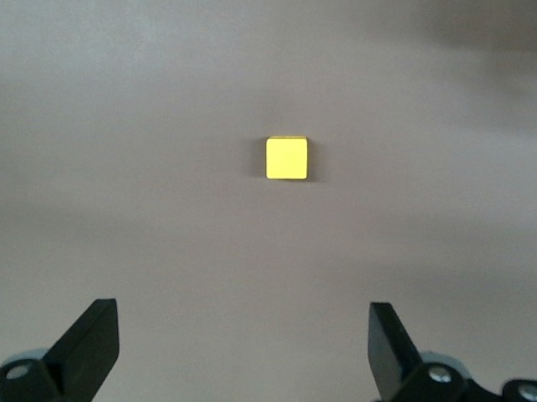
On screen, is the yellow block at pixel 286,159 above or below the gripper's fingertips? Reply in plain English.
In the shot, the yellow block at pixel 286,159 is above the gripper's fingertips.

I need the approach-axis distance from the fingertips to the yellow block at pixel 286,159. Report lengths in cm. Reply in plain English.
The gripper's remaining advance to be level with the yellow block at pixel 286,159 is 37.3 centimetres.

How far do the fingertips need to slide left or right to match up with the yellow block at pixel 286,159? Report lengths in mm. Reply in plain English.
The lateral offset of the yellow block at pixel 286,159 from the gripper fingertips is 28 millimetres to the right.

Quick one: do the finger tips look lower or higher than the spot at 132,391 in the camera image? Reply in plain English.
The finger tips are higher in the camera image.

